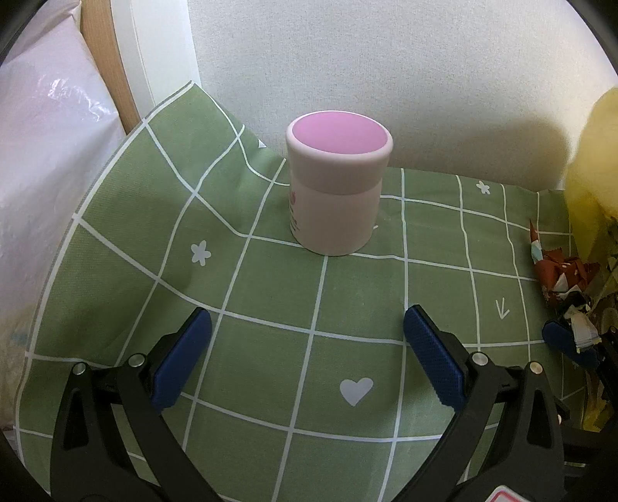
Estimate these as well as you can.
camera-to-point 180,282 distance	10.8 centimeters
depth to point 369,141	9.3 centimeters
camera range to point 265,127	16.4 centimeters
